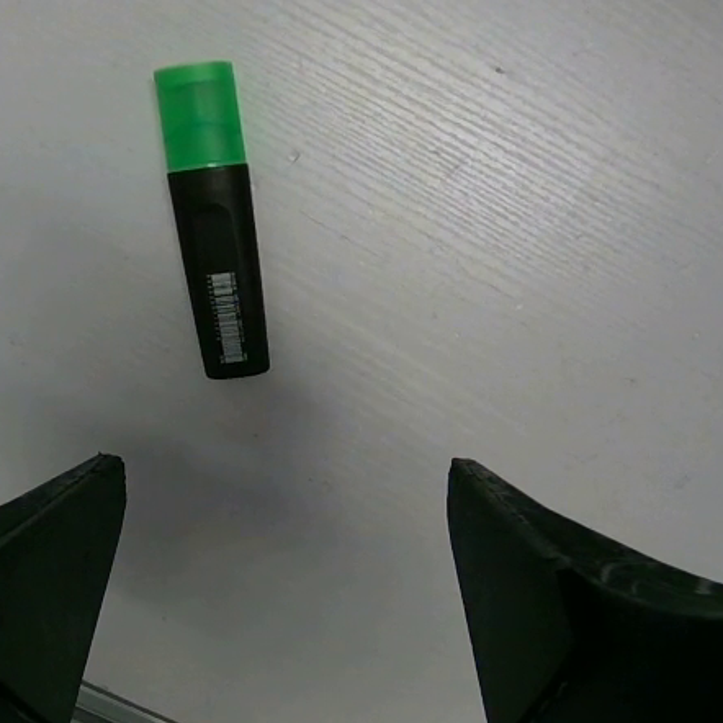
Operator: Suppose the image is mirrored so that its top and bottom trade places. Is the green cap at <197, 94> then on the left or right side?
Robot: Left.
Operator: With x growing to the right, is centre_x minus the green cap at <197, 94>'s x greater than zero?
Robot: Yes.
